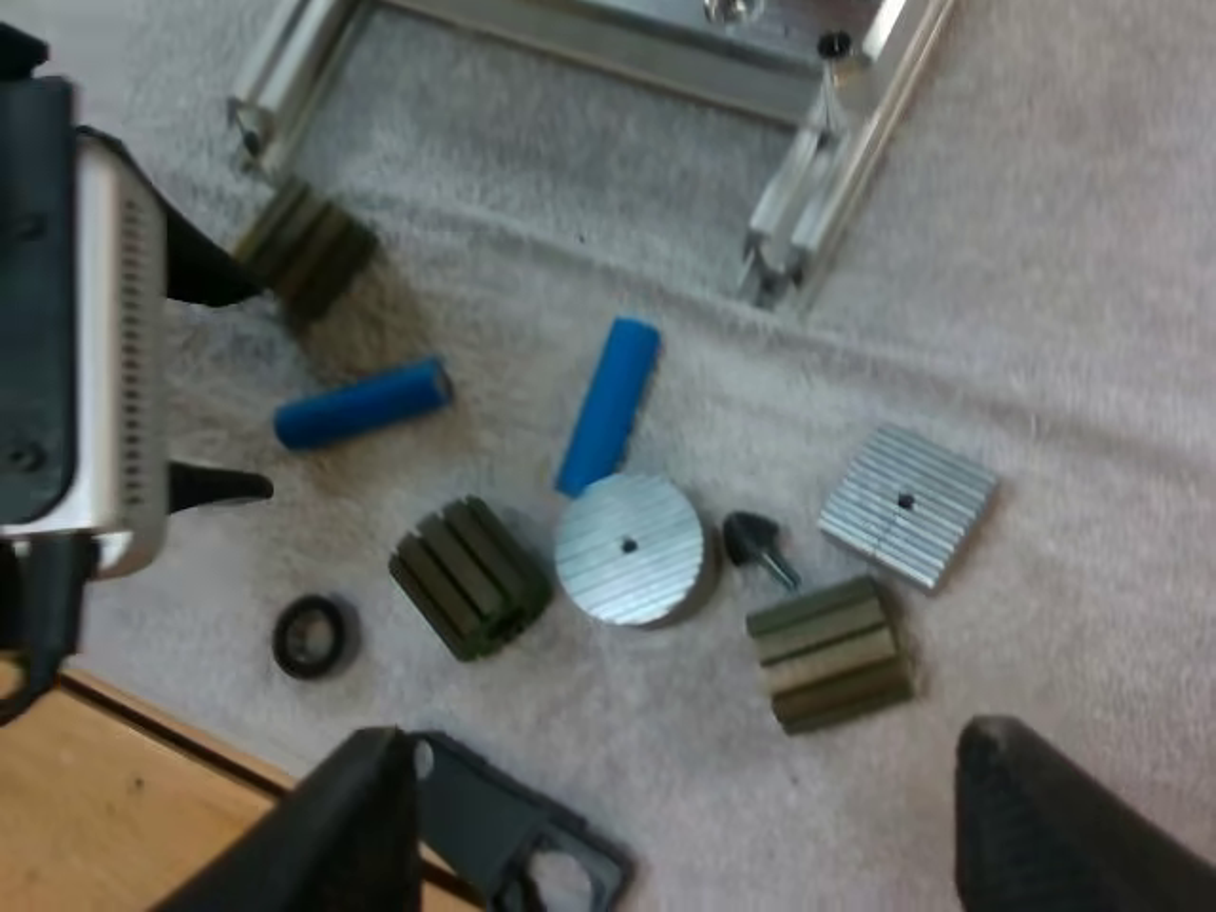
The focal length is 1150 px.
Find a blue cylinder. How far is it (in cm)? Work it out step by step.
Location: (631, 350)
Endpoints: (581, 492), (642, 324)
Span in pixels = √((642 − 581)² + (492 − 324)²) = 179 px
True span ≈ 6.3 cm
Depth = focal length × true span ÷ span in pixels = 1150 × 6.3 ÷ 179 = 40.5 cm
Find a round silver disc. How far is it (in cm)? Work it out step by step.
Location: (635, 550)
Endpoints: (600, 481), (662, 620)
Span in pixels = √((662 − 600)² + (620 − 481)²) = 152 px
True span ≈ 5.0 cm
Depth = focal length × true span ÷ span in pixels = 1150 × 5.0 ÷ 152 = 37.8 cm
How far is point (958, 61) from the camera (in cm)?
40.5
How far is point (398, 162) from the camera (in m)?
0.460
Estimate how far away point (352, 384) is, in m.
0.429
